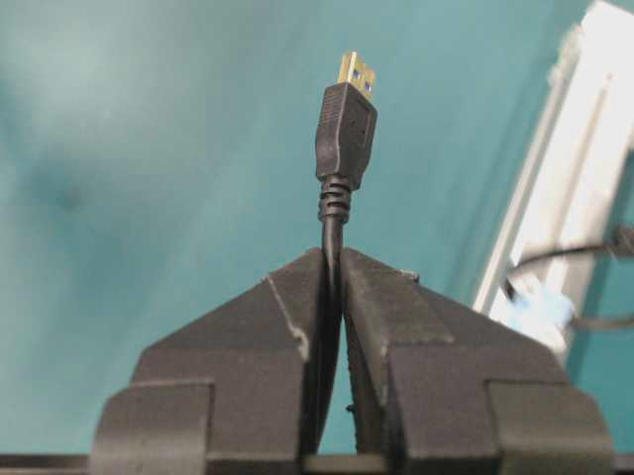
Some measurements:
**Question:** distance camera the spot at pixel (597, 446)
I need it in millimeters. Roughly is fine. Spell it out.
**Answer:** Seventy-six millimetres

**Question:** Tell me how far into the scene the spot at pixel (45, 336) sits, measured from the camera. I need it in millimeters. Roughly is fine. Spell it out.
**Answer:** Two hundred twenty-five millimetres

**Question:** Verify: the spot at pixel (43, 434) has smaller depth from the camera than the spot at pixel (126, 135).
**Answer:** Yes

